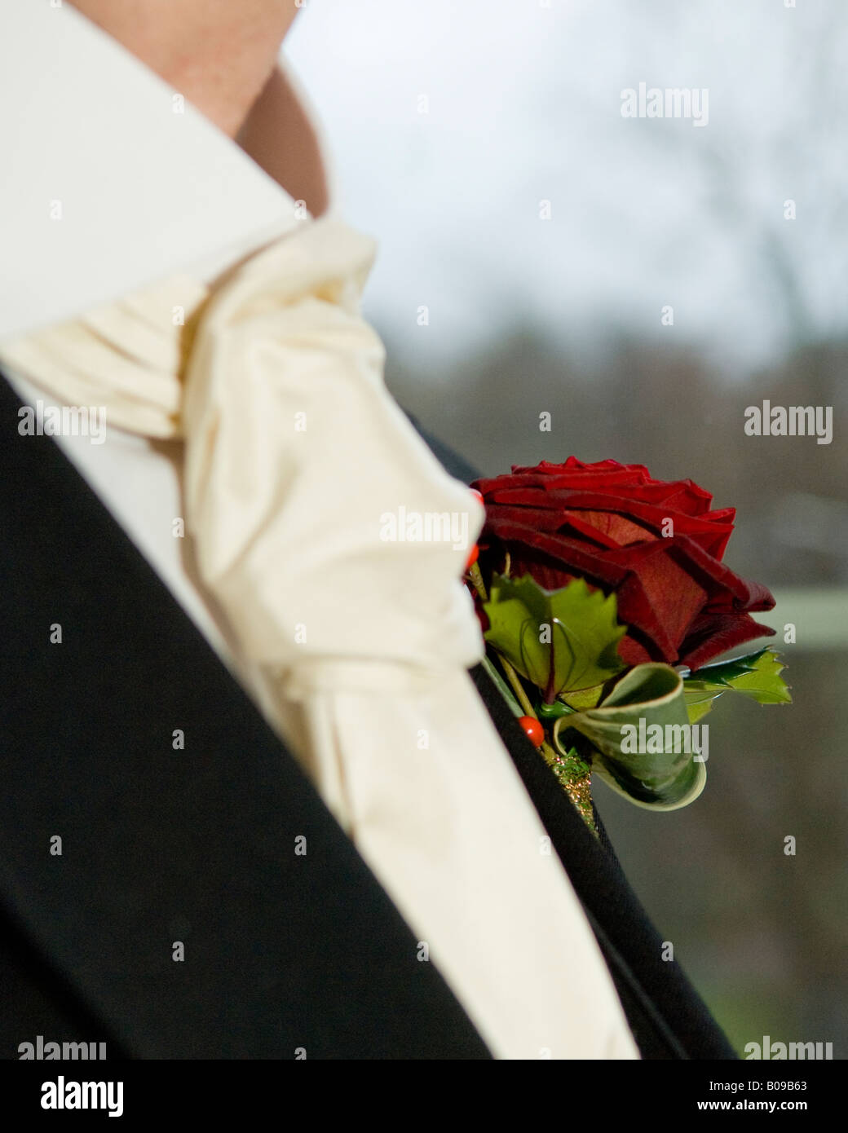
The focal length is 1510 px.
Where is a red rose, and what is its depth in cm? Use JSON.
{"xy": [627, 552], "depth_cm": 24.5}
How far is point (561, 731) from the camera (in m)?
0.25
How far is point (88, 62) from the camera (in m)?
0.19
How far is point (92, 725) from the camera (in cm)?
18.2
